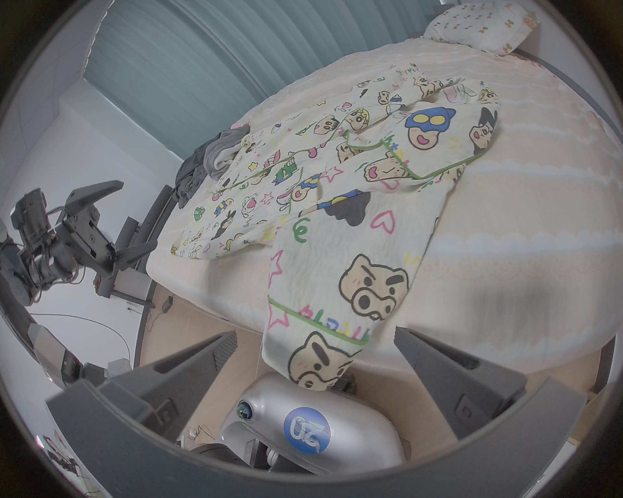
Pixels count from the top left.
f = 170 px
Prompt: Give an estimate of the distance between the surface at 201,125 and the surface at 367,149.
Response: about 229.9 centimeters

Prompt: Of the two, the surface at 201,125 and the surface at 252,287, which one is farther back?
Response: the surface at 201,125

Prompt: quick q: the surface at 371,104 under 9.8 centimeters from the cam? (Y/N)
Response: N

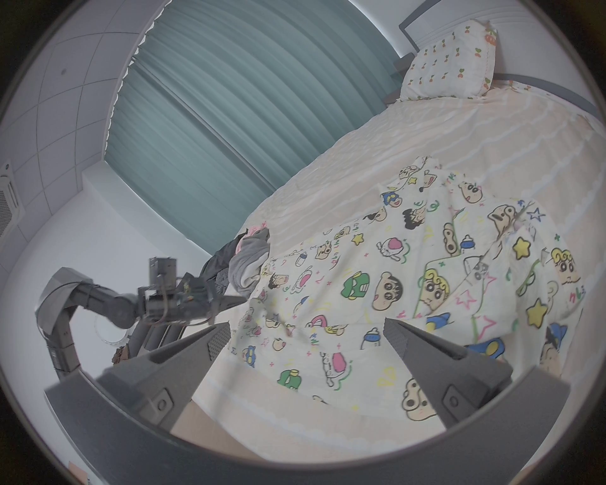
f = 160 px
Prompt: Give an estimate of the distance between the surface at 390,276 and the surface at 371,288.
Response: about 3.3 centimeters

Prompt: Of the two, the surface at 417,121 and the surface at 390,276, which one is farther back?
Response: the surface at 417,121

Prompt: quick q: the surface at 323,116 under 70 centimeters from the cam? (Y/N)
Response: N

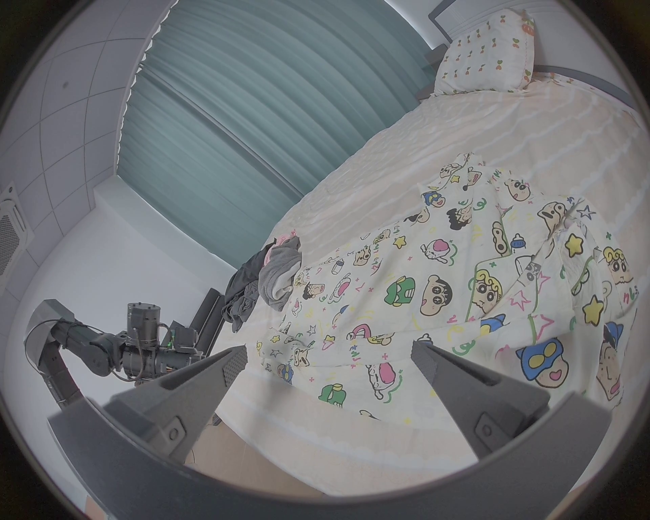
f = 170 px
Prompt: Give an estimate of the distance between the surface at 263,381 and the surface at 214,298.
Response: about 229.8 centimeters

Prompt: Of the two, the surface at 263,381 and the surface at 214,298, which one is farther back?
Response: the surface at 214,298

Prompt: quick q: the surface at 232,169 under 80 centimeters from the cam? (Y/N)
Response: N

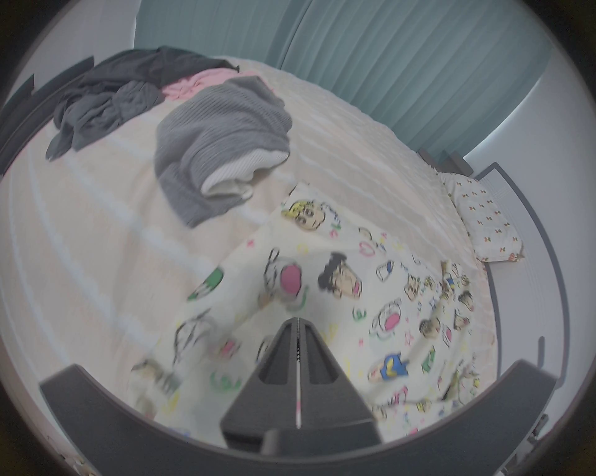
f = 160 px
Prompt: Give an estimate of the distance between the surface at 366,350 and the surface at 360,236.
Response: about 13.0 centimeters

Prompt: Of the two, the surface at 388,171 and the surface at 351,325, which one is farther back?
Response: the surface at 388,171

Prompt: quick q: the surface at 360,236 under 8 centimeters from the cam? (Y/N)
Response: N

